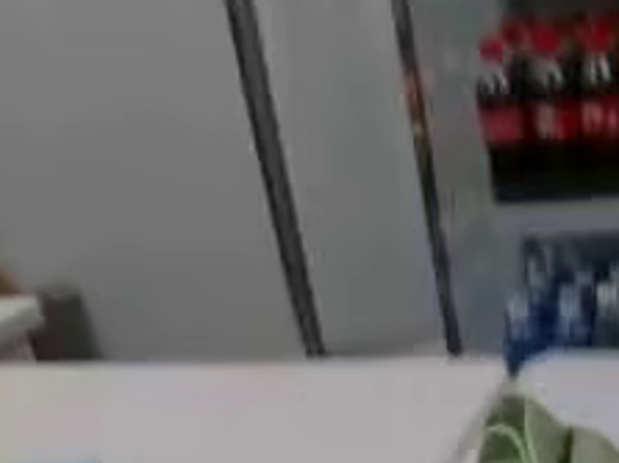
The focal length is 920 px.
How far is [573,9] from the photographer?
1.50m

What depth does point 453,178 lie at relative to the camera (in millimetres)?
1351

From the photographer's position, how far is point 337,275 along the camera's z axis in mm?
2170

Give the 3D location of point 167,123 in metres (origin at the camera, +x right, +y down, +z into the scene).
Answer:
(-0.307, -0.239, 2.256)

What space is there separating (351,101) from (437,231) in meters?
0.83

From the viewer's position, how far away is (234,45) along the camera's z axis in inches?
83.36

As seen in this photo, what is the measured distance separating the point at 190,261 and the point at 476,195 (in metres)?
1.14

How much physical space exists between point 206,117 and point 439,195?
3.227 ft

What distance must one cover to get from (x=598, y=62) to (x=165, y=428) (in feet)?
2.78

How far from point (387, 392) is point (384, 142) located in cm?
147.2

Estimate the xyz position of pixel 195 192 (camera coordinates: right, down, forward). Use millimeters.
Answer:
(-252, -84, 2280)

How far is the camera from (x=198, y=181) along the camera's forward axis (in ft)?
7.44

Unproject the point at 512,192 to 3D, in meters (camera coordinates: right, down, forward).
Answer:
(0.294, -0.057, 1.316)

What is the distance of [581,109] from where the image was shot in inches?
48.35

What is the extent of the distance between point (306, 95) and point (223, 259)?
1.532ft

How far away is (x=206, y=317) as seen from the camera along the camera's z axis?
2374 mm

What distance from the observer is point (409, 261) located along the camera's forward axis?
81.59 inches

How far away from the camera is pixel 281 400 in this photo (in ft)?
2.00
